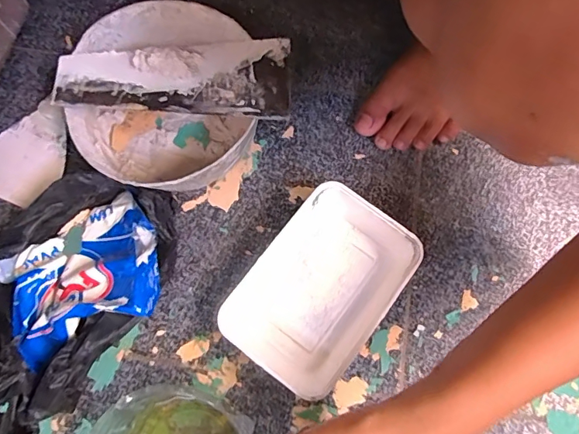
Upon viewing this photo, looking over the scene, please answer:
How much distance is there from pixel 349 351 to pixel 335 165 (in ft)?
0.62

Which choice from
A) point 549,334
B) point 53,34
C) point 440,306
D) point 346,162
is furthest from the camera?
point 53,34

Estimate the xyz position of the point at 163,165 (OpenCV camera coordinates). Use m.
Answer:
(-0.127, -0.052, 0.463)

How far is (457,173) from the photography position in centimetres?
45.8

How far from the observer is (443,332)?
1.364 ft

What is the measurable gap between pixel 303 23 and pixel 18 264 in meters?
0.39

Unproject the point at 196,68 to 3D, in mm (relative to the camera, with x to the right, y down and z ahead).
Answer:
(-84, -135, 413)

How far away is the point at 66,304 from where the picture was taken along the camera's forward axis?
379mm

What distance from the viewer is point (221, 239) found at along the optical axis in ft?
1.48

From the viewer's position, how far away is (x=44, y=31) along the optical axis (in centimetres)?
52.0

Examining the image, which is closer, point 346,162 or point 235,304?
point 235,304

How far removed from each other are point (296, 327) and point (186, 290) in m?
0.11

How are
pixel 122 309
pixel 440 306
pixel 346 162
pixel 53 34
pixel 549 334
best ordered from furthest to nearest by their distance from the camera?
pixel 53 34 > pixel 346 162 > pixel 440 306 > pixel 122 309 > pixel 549 334

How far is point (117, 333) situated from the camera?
378mm

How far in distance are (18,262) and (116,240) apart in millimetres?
100

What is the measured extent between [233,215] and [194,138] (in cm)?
9.3

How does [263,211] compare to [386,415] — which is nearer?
[386,415]

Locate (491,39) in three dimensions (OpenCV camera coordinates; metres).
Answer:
(0.060, -0.053, 0.130)

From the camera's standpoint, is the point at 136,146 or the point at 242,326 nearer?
the point at 242,326

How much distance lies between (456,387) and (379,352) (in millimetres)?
158

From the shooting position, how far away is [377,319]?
1.244ft

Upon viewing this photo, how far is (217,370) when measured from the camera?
1.366 ft

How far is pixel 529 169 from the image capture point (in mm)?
449
